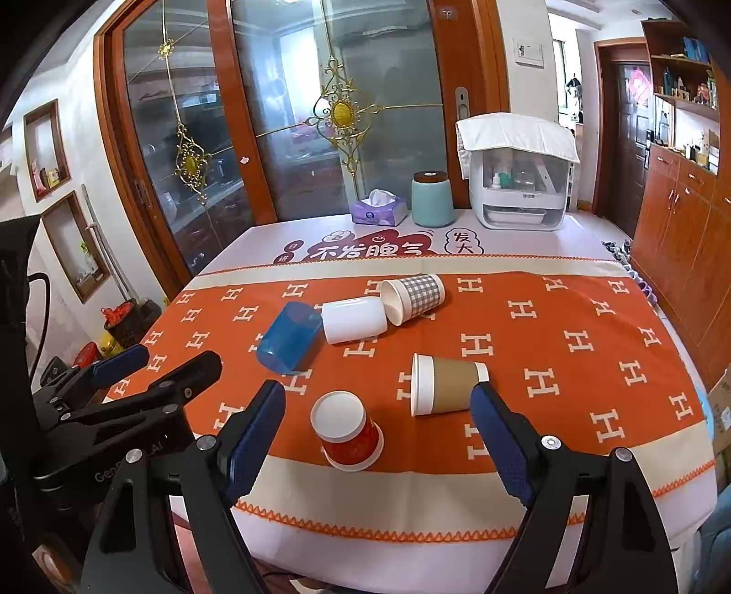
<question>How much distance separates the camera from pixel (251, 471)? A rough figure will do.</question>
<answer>8 centimeters</answer>
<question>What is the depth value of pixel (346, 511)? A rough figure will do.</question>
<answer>25 centimeters</answer>
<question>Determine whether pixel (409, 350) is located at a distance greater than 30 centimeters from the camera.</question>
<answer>yep</answer>
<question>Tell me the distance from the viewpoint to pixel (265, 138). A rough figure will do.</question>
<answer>76 centimeters</answer>
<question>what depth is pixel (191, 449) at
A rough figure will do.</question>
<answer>7 centimeters</answer>
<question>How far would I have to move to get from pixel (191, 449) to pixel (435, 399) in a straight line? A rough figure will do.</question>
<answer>26 centimeters</answer>
